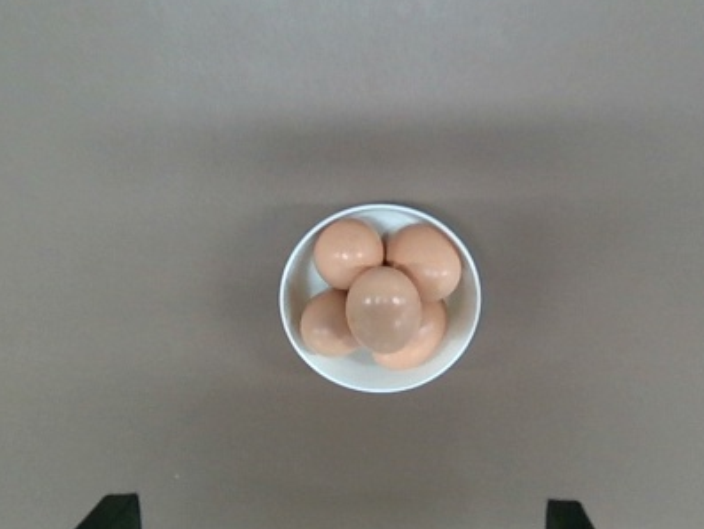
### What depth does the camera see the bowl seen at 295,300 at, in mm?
Roughly 422 mm from the viewpoint.

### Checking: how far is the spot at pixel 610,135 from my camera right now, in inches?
Maybe 16.4 in.

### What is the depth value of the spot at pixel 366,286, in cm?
Somewhere near 38.2 cm.

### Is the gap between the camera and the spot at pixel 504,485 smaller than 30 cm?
no

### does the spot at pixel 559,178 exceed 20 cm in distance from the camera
yes

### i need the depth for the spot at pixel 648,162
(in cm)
The camera is 42.1 cm from the spot at pixel 648,162.

